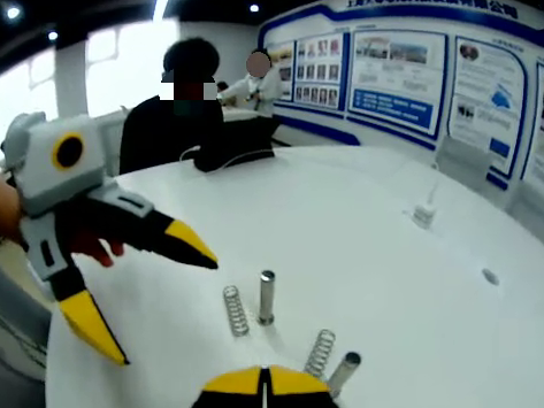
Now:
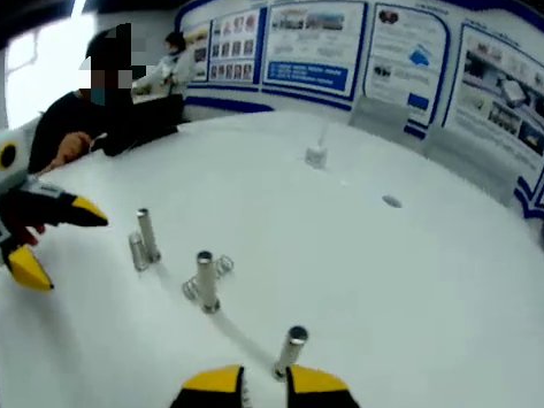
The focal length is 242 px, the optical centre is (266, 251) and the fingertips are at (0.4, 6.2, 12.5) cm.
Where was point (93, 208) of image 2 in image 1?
[197, 242]
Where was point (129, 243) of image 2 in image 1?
[223, 293]
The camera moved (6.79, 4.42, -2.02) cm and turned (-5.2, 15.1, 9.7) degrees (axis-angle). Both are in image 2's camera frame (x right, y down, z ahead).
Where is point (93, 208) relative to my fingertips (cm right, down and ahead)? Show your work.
In image 1: (197, 242)
Lens distortion: too large to triangulate
Depth ≈ 20.1 cm
Right of the camera ≈ -17.9 cm
Down from the camera ≈ -4.5 cm
From the fingertips = (right, down, depth) - fingertips = (-17.9, -4.5, 20.1) - (0.4, 6.2, 12.5) = (-18.3, -10.7, 7.6) cm
Is that point where the fingertips would close? no
